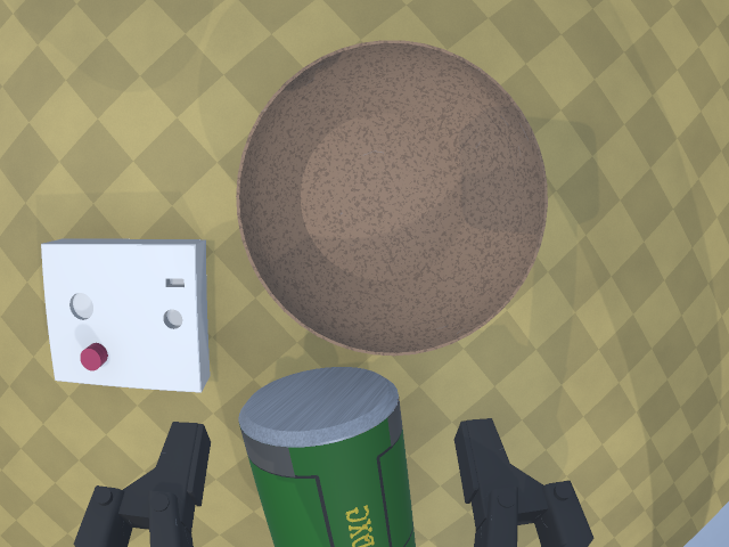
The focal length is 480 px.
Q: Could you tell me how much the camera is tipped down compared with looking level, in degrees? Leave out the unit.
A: 78
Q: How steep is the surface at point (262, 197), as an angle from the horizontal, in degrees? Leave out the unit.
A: 58
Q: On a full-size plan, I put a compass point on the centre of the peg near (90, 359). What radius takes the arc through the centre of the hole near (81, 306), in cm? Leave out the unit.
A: 2.5
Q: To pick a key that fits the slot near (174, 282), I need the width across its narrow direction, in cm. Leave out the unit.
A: 0.4
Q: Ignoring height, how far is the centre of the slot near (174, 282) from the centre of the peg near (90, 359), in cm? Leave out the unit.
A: 5.8
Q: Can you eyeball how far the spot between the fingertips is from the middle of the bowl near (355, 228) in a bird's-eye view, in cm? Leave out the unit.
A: 6.7
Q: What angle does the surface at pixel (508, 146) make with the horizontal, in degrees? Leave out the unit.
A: 63
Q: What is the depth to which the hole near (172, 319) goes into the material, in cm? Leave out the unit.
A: 0.6
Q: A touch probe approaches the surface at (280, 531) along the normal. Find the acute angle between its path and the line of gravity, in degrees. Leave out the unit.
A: 48
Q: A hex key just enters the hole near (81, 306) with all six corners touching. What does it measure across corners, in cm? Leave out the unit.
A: 1.4
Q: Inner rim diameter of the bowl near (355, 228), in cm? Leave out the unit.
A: 12.9
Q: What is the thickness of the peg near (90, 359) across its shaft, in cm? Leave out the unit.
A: 1.2
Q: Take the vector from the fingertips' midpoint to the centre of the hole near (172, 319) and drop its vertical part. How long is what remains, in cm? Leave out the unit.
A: 7.2
